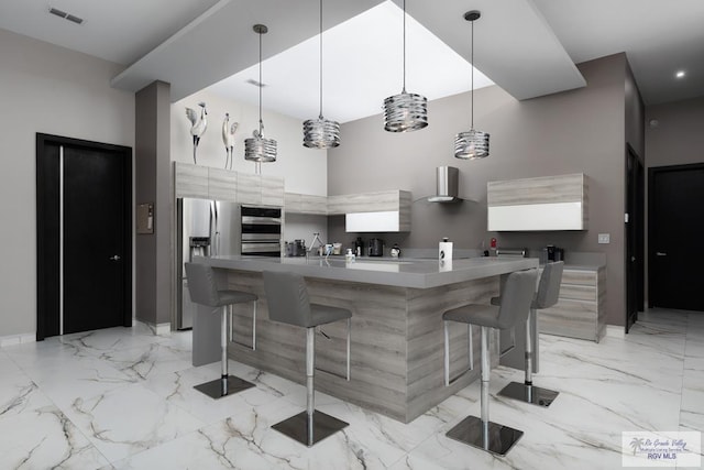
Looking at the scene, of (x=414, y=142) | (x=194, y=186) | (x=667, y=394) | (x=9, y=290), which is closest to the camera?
(x=667, y=394)

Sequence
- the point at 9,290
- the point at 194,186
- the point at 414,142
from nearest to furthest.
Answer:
the point at 9,290 < the point at 194,186 < the point at 414,142

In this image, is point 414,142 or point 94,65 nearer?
point 94,65

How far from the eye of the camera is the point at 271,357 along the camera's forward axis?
343 centimetres

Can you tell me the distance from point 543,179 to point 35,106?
5.87 meters

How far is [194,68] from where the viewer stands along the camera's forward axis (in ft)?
15.1

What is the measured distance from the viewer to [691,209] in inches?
246

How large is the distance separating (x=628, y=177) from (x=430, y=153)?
2693mm

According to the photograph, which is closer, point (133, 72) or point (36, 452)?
point (36, 452)

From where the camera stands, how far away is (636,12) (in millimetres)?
3908

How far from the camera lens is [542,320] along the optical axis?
478 centimetres

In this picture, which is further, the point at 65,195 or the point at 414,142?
the point at 414,142

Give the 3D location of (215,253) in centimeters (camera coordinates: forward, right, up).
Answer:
(528, -177, -24)

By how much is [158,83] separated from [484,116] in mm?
4368

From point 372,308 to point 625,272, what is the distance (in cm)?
372

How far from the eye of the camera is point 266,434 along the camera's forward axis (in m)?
2.40

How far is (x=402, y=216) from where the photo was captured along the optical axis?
6613 mm

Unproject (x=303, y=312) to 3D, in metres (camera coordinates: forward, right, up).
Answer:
(2.28, -0.27, -0.43)

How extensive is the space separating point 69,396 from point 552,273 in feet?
11.6

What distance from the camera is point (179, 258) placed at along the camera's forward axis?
16.5ft

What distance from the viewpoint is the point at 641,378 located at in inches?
133

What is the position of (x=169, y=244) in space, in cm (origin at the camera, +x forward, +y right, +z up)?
(504, -224, -12)

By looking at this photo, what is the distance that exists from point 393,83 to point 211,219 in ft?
10.3
